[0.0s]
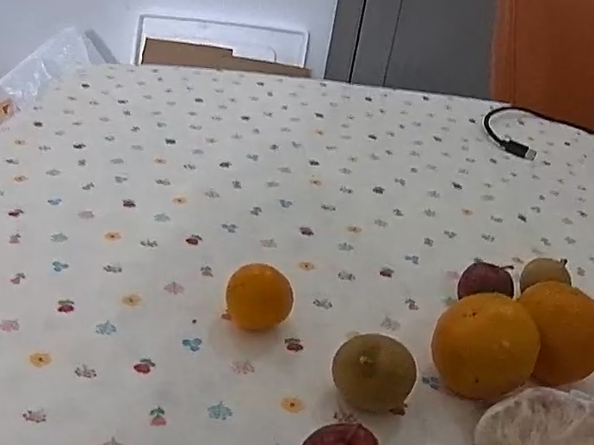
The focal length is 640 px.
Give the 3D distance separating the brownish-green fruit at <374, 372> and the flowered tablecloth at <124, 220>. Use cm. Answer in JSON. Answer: {"result_cm": 15.3}
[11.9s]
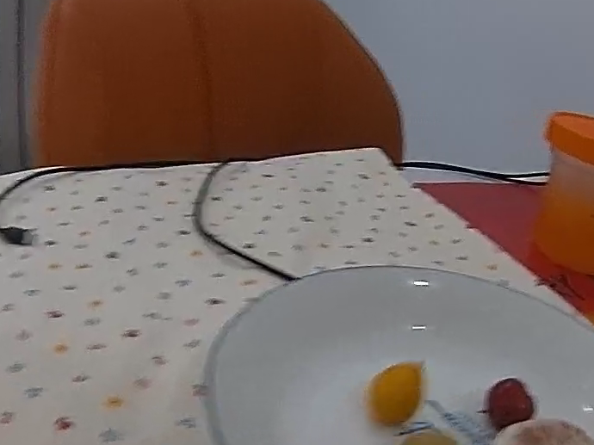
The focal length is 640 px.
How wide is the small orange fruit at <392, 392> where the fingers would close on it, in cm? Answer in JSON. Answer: {"result_cm": 2.4}
